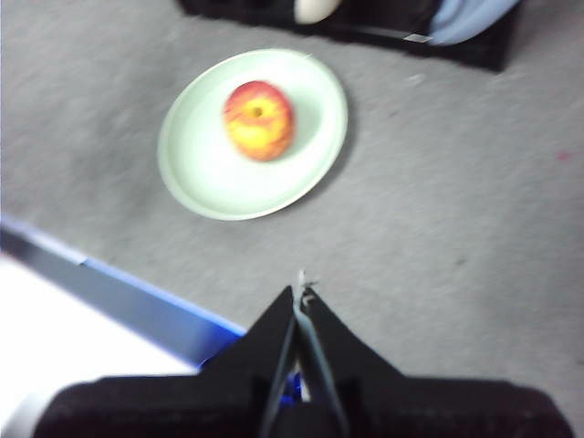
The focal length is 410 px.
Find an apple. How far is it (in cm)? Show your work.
Location: (258, 113)
Edges: (235, 88), (284, 150)
Size in pixels = sqrt((284 - 235)^2 + (150 - 88)^2) = 79 px
Real size: about 7.4 cm
Depth = focal length * real size / size in pixels = 410 * 7.4 / 79 = 38.4 cm
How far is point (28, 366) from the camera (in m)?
0.41
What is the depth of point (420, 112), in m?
0.42
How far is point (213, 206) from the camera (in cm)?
41.9
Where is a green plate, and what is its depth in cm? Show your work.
Location: (215, 182)
Edges: (163, 179), (342, 89)
Size in pixels = sqrt((342 - 163)^2 + (179 - 89)^2) = 200 px
Real size: about 20.9 cm
Depth = focal length * real size / size in pixels = 410 * 20.9 / 200 = 42.8 cm
